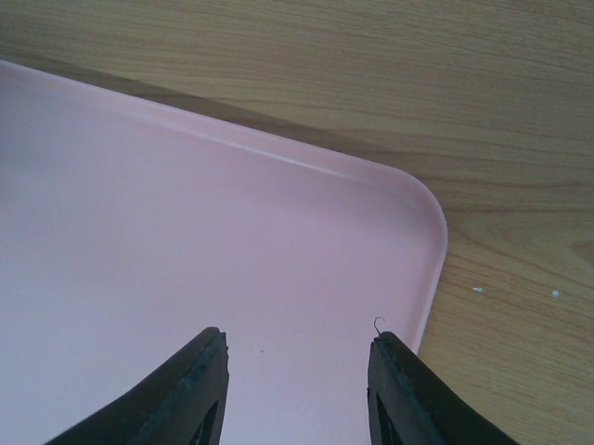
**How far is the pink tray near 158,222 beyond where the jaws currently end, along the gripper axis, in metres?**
0.107

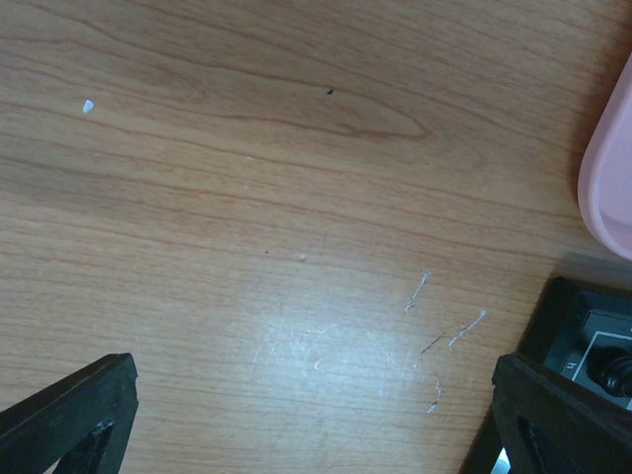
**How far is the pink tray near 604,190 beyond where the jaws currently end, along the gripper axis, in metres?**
0.067

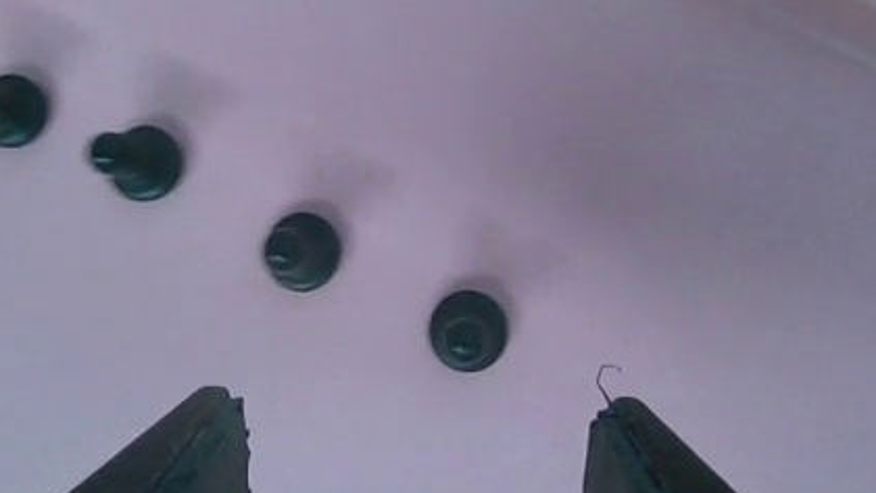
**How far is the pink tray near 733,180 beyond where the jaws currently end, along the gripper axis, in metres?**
0.074

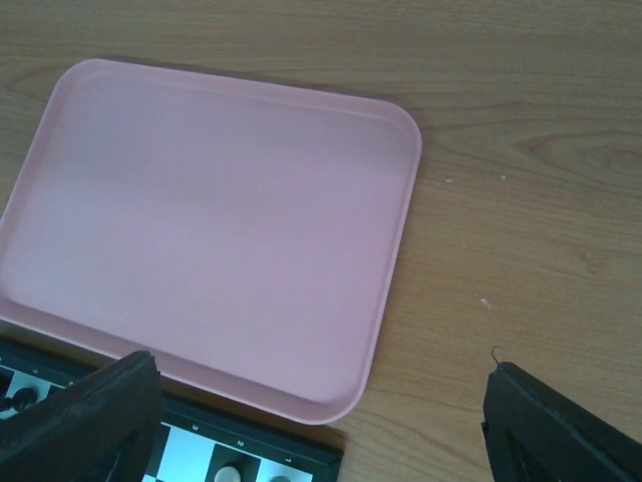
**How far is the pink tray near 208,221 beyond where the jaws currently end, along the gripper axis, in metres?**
0.196

